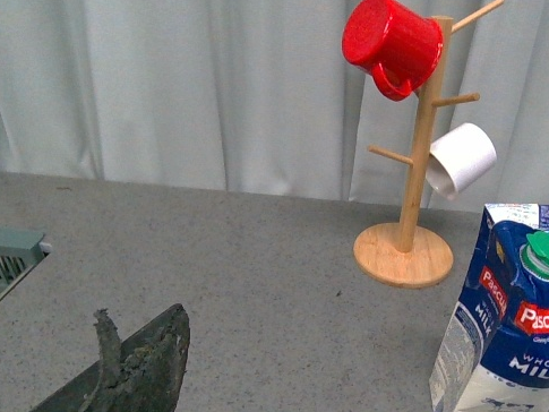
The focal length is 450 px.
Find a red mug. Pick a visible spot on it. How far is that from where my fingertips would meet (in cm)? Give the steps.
Where the fingertips would meet: pixel (377, 321), depth ≈ 10.2 cm
Red mug: pixel (394, 44), depth ≈ 40.0 cm
Forward = object depth - fingertip depth = 40.0 - 10.2 = 29.8 cm
Right of the fingertips ≈ 4.6 cm
Down from the fingertips ≈ -19.1 cm
Distance = √(forward² + right² + down²) = √(29.8² + 4.6² + (-19.1)²) = 35.7 cm
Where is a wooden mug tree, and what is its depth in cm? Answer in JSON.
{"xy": [399, 254], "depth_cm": 58.7}
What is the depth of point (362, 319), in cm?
50.0
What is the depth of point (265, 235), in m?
0.62
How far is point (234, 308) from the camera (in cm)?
50.4
